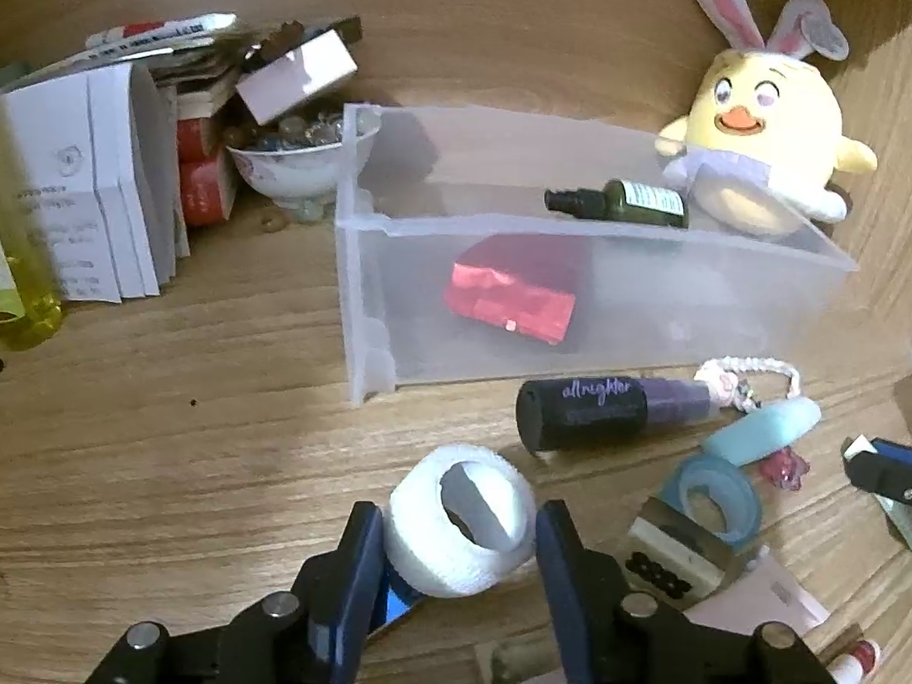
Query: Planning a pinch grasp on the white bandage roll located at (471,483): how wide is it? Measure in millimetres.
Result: 40 millimetres or so.
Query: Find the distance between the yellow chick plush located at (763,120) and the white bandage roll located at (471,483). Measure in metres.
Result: They're about 0.37 metres apart.
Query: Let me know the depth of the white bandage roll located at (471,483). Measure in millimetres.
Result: That's 121 millimetres.
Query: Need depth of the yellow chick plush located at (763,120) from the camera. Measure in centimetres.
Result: Close to 28 centimetres.
